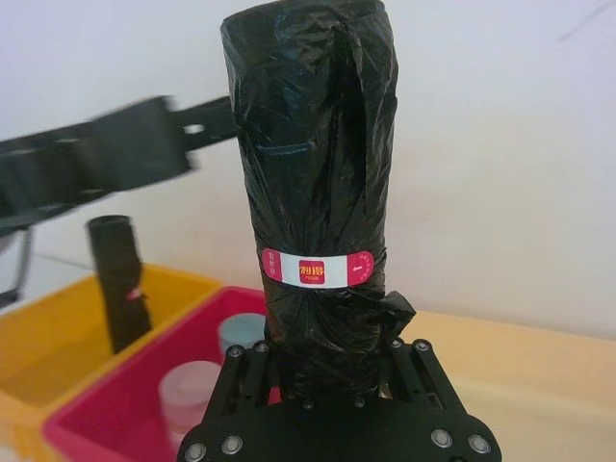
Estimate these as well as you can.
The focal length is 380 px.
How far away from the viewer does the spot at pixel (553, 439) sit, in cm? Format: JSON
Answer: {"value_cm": 34.5}
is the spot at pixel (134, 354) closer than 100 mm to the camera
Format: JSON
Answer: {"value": false}
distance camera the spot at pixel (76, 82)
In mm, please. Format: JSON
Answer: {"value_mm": 538}
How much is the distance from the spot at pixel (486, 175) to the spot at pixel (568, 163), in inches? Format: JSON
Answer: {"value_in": 2.8}
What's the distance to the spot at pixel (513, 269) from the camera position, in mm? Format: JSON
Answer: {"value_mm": 403}
